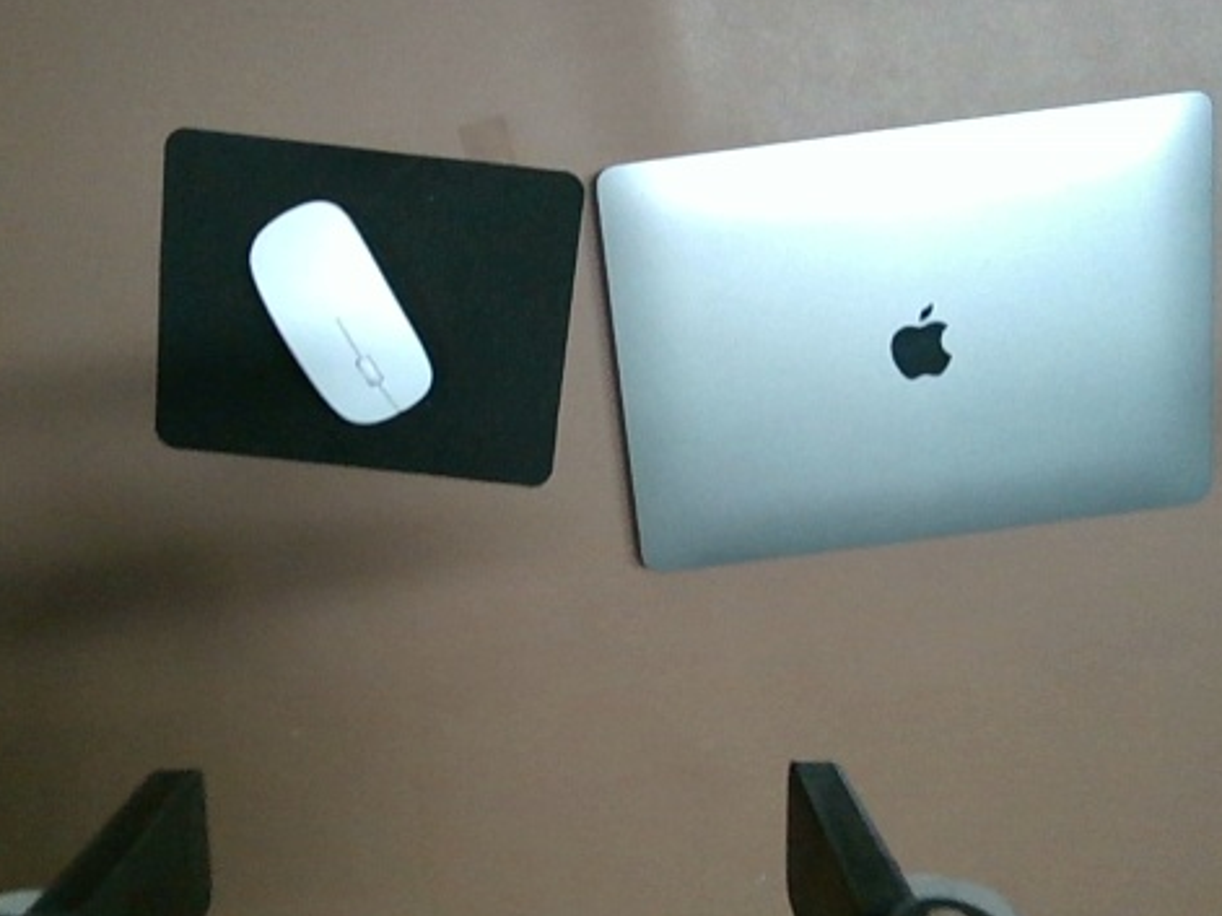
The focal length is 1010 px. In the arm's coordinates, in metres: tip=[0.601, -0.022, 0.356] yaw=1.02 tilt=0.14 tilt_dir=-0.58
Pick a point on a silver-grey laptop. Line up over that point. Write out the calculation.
Silver-grey laptop: pixel (911, 333)
Where the gripper would land: (547, 374)
Error right in the picture ≈ 0.184 m
Error up in the picture ≈ 0.018 m
Picture right, in the arm's axes = (cos(yaw), sin(yaw)) = (cos(1.02), sin(1.02)) = (0.523, 0.852)
Picture up, in the arm's axes = (-sin(yaw), cos(yaw)) = (-0.852, 0.523)
Move = error right * picture right + error up * picture up = 0.184 * (0.523, 0.852) + 0.018 * (-0.852, 0.523) = (0.081, 0.166) m
New position = tip + move = (0.601, -0.022) + (0.081, 0.166) = (0.682, 0.144) m
Length of the move = sqrt(0.081^2 + 0.166^2) = 0.185 m
Lined up already (within 0.02 m)? 0.185 >= 0.02, so no
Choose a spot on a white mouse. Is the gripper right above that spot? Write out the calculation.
White mouse: pixel (325, 289)
Where the gripper would land: (547, 374)
Error right in the picture ≈ -0.103 m
Error up in the picture ≈ 0.048 m
Picture right, in the arm's axes = (cos(yaw), sin(yaw)) = (cos(1.02), sin(1.02)) = (0.523, 0.852)
Picture up, in the arm's axes = (-sin(yaw), cos(yaw)) = (-0.852, 0.523)
Move = error right * picture right + error up * picture up = -0.103 * (0.523, 0.852) + 0.048 * (-0.852, 0.523) = (-0.095, -0.063) m
New position = tip + move = (0.601, -0.022) + (-0.095, -0.063) = (0.506, -0.085) m
Length of the move = sqrt((-0.095)^2 + (-0.063)^2) = 0.114 m
Lined up (within 0.02 m)? 0.114 >= 0.02, so no
